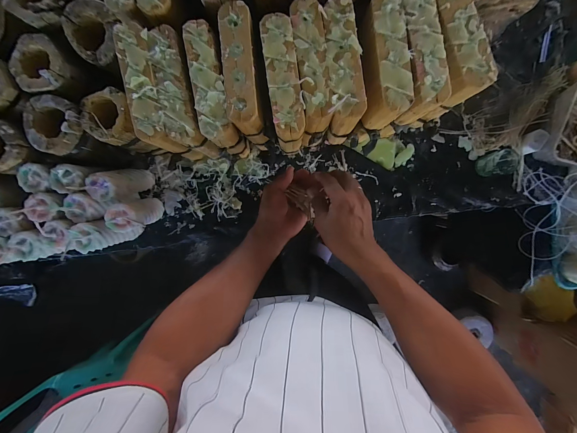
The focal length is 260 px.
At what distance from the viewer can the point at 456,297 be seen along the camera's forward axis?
54.81 inches

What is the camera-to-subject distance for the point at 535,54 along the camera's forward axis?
54.8cm

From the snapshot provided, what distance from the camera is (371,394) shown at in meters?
0.214

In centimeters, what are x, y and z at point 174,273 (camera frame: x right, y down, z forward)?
(-63.8, 32.0, 146.6)

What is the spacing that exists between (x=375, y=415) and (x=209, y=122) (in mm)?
383

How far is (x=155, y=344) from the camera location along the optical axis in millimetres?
326

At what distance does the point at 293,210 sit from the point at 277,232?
6.0 centimetres

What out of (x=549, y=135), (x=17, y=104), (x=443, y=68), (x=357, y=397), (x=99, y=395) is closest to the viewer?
(x=357, y=397)

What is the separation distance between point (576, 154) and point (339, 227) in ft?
1.763

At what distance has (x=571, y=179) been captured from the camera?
0.561 m

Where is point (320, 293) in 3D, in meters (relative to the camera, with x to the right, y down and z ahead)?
(0.146, 0.358, 1.205)

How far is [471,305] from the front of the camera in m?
1.369

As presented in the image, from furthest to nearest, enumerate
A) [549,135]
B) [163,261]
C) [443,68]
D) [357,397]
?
[163,261] → [549,135] → [443,68] → [357,397]

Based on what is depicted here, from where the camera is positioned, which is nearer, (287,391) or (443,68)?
(287,391)

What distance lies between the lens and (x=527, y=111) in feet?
1.805

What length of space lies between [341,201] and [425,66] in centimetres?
22.3

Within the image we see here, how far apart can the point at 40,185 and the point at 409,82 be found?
63.3 centimetres

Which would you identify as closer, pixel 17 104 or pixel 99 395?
pixel 99 395

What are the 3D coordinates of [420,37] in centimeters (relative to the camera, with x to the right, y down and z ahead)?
(18.4, -24.9, 36.4)

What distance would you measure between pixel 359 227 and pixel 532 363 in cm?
129.7

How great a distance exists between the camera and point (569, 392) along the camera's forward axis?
37.08 inches

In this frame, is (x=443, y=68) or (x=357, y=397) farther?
(x=443, y=68)

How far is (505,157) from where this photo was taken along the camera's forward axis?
0.541 metres
